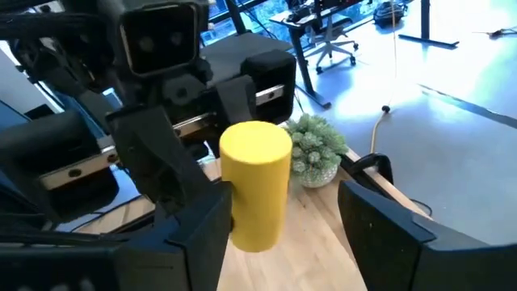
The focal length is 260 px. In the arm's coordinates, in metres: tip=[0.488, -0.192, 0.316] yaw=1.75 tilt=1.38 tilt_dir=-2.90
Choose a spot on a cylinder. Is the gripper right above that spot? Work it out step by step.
Cylinder: at (255, 186)
Where the gripper would land: (288, 191)
Offset right in the picture ≈ -0.012 m
Offset up in the picture ≈ 0.000 m
Picture right, in the arm's axes = (cos(yaw), sin(yaw)) = (cos(1.75), sin(1.75)) = (-0.178, 0.984)
Picture up, in the arm's axes = (-sin(yaw), cos(yaw)) = (-0.984, -0.178)
Move = offset right * picture right + offset up * picture up = -0.012 * (-0.178, 0.984) + 0.000 * (-0.984, -0.178) = (0.002, -0.012) m
Target = tip + move = (0.488, -0.192) + (0.002, -0.012) = (0.490, -0.204) m
Length of the move = sqrt(0.002^2 + (-0.012)^2) = 0.012 m
Lined up (within 0.02 m)? 0.012 < 0.02, so yes
